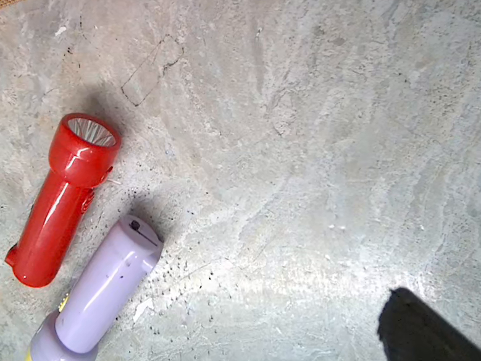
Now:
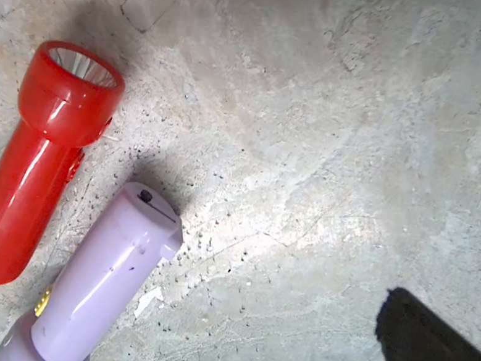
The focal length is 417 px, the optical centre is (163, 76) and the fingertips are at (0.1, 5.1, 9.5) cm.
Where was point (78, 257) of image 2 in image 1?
[88, 269]
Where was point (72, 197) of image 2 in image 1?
[89, 226]
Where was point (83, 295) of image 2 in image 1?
[90, 296]
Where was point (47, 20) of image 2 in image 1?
[73, 97]
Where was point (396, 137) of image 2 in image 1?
[317, 185]
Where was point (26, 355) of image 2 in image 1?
[51, 340]
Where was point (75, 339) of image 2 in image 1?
[85, 330]
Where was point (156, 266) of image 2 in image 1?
[147, 280]
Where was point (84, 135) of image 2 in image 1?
[92, 179]
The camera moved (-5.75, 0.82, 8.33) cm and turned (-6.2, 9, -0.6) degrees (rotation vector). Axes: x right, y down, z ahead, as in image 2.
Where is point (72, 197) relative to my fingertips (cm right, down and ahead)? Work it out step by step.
Same point in image 1: (89, 226)
Lens distortion: small
Corrected for the turn = (89, 226) rotated by (6.2, -9, 0.6) degrees = (21, 181)
Disparity in x = 21 − 72 = -51 px
Pixels from centre = 21 − 163 = -142 px
Depth = (focal length × move right − pixels from centre × move ahead) / disparity = (417 × (-5.75) − (-142) × 8.33) / (-51) = (-2397.75 − (-1182.86)) / (-51) = -1214.89 / (-51) = 23.8 cm
Right of the camera ≈ -5.2 cm
Down from the camera ≈ 6.5 cm
From the fingertips = (right, down, depth) − fingertips = (-5.2, 6.5, 23.8) − (0.1, 5.1, 9.5) = (-5.3, 1.4, 14.3) cm
Between the fingers? no
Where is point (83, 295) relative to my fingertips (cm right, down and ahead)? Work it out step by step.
Same point in image 1: (90, 296)
Lens distortion: small
Corrected for the turn = (90, 296) rotated by (6.2, -9, 0.6) degrees = (23, 248)
Disparity in x = 23 − 83 = -60 px
Pixels from centre = 23 − 163 = -140 px
Depth = (focal length × move right − pixels from centre × move ahead) / disparity = (417 × (-5.75) − (-140) × 8.33) / (-60) = (-2397.75 − (-1166.2)) / (-60) = -1231.55 / (-60) = 20.5 cm
Right of the camera ≈ -4.0 cm
Down from the camera ≈ 10.1 cm
From the fingertips = (right, down, depth) − fingertips = (-4.0, 10.1, 20.5) − (0.1, 5.1, 9.5) = (-4.1, 5.0, 11.0) cm
Between the fingers? no
